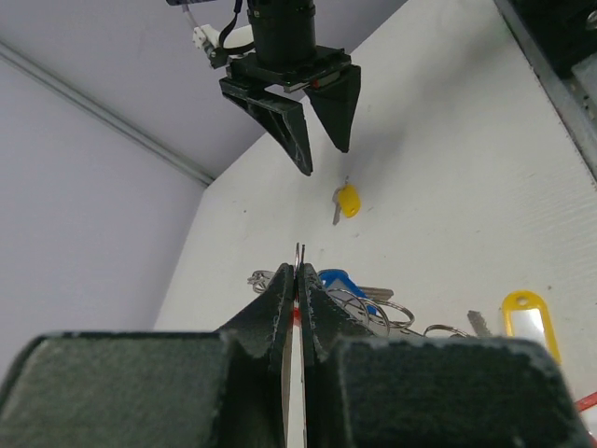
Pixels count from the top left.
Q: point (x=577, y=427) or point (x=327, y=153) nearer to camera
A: Point (x=577, y=427), it seems.
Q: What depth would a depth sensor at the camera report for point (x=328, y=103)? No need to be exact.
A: I'd estimate 37 cm.
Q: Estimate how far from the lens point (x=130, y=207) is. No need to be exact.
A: I'd say 80 cm.
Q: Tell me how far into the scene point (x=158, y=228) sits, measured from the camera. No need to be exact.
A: The camera is 83 cm from point (x=158, y=228).
